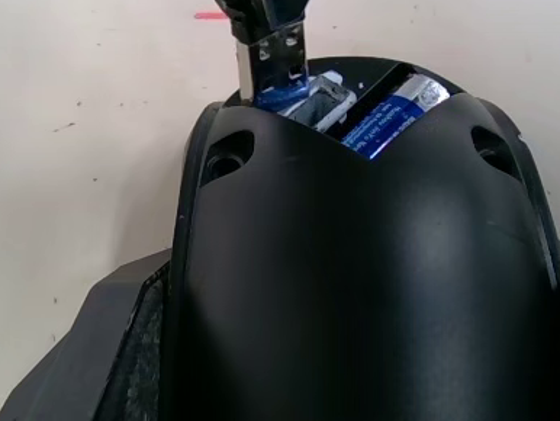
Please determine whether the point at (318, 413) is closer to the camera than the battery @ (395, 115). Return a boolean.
true
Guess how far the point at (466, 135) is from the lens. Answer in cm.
roughly 8.9 cm
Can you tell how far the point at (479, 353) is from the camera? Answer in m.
roughly 0.072 m
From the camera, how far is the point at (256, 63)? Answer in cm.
roughly 9.2 cm
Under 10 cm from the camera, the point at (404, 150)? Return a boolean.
true
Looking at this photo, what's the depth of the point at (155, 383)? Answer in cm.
roughly 7.5 cm
